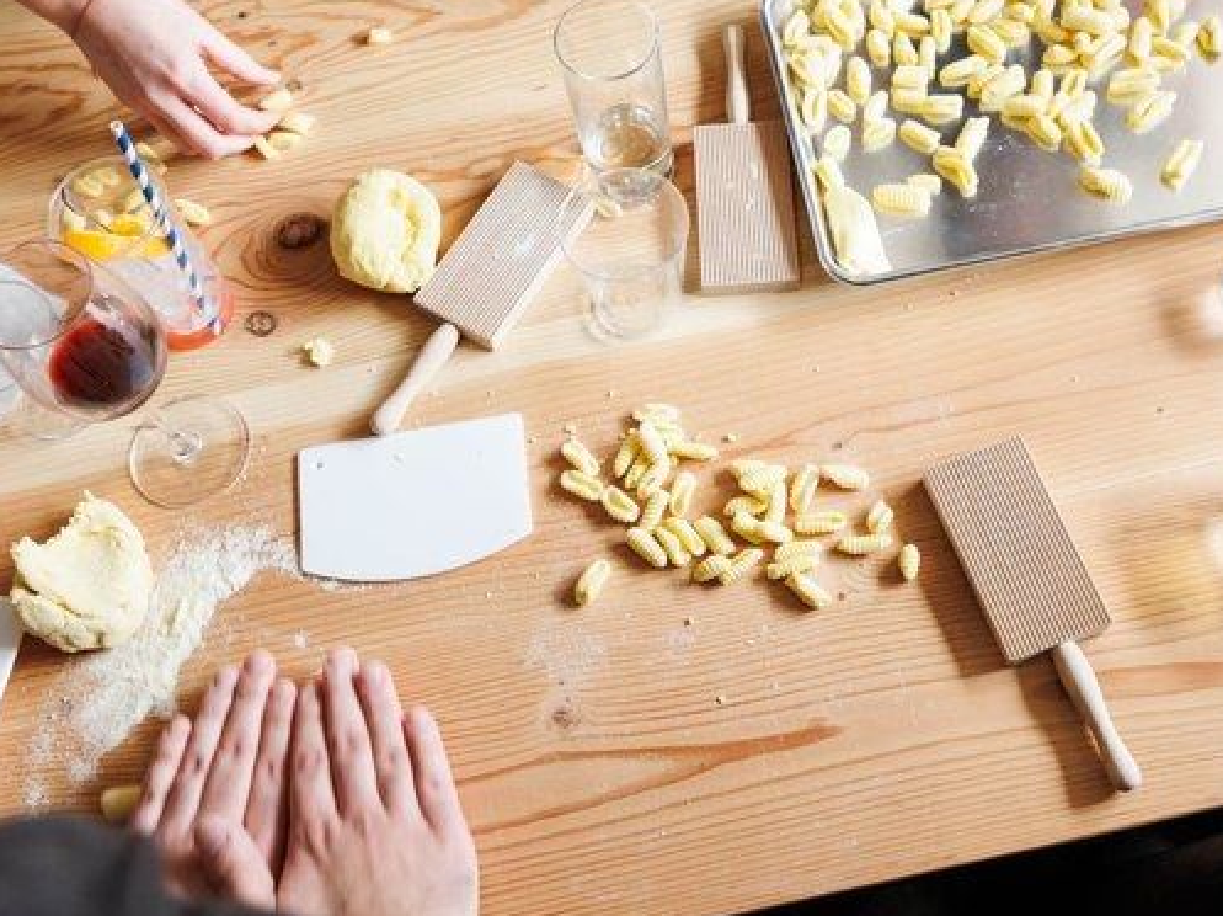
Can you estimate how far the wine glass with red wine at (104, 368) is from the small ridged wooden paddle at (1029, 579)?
about 496 mm
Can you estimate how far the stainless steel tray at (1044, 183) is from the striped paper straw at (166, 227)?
about 492 mm
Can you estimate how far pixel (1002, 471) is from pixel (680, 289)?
about 211 mm
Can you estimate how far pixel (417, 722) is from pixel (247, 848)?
about 98 mm
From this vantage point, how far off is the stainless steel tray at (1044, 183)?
about 875 mm
